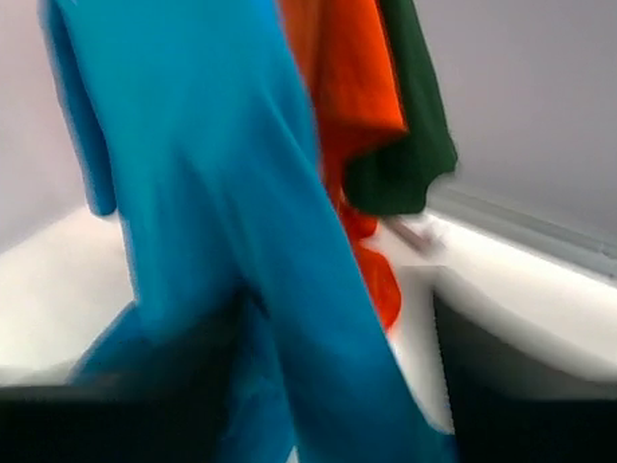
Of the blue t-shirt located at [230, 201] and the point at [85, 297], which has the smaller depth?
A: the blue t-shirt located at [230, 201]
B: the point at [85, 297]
A

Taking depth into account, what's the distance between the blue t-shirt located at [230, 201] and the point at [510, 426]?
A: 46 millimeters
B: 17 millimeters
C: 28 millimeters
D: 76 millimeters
D

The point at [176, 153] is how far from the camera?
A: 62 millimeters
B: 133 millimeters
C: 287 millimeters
B

